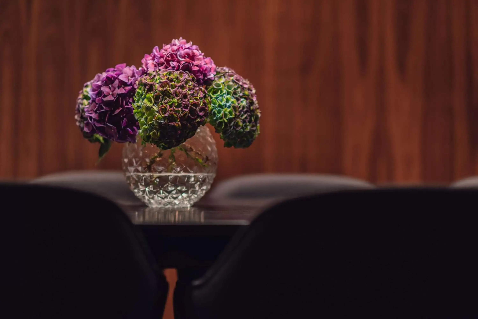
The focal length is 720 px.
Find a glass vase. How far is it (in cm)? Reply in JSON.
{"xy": [171, 170], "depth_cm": 135.8}
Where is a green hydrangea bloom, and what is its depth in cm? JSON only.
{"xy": [233, 108], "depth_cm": 135.9}
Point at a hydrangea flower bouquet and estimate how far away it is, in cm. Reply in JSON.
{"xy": [168, 119], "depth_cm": 127.0}
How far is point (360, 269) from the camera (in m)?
0.94
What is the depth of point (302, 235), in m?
0.93
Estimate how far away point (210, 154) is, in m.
1.40
